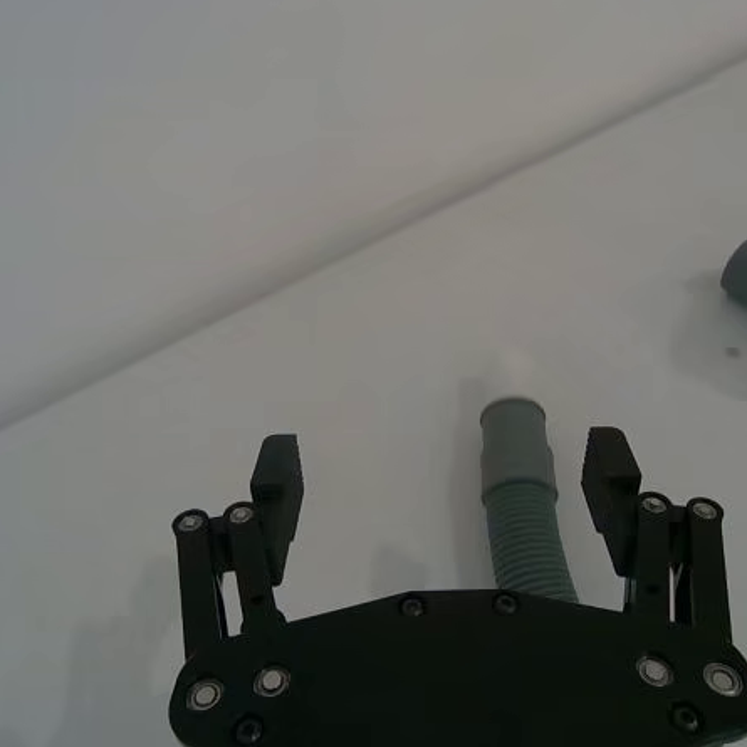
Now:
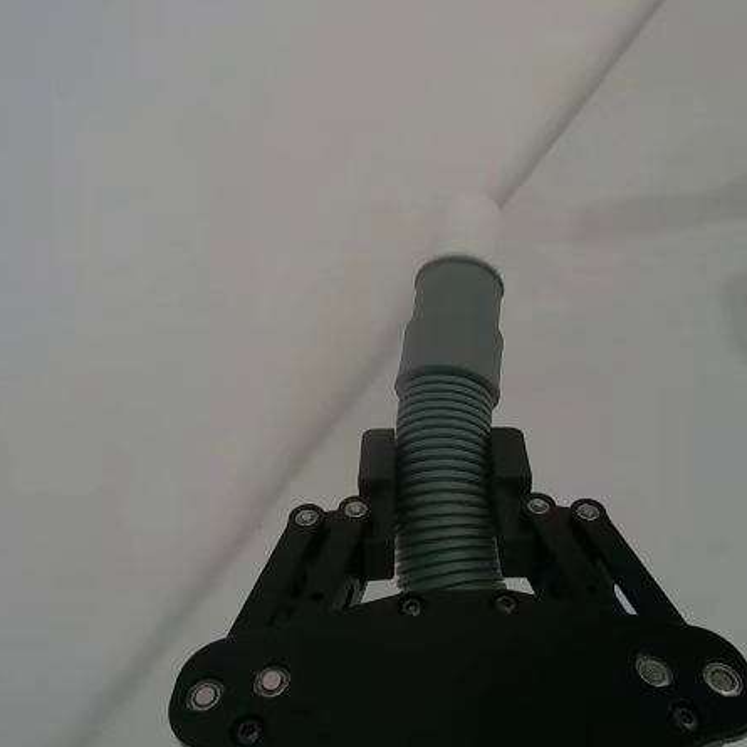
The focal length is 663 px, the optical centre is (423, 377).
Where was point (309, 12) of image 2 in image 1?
out of view
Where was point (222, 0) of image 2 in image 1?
out of view
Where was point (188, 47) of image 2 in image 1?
out of view
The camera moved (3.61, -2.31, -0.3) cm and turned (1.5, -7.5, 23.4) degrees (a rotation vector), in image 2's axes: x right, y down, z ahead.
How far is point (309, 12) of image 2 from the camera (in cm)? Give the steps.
In image 1: out of view, so can't triangulate
Depth by eye ≈ 34.0 cm
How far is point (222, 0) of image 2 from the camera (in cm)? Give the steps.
In image 1: out of view, so can't triangulate
Depth by eye ≈ 31.2 cm
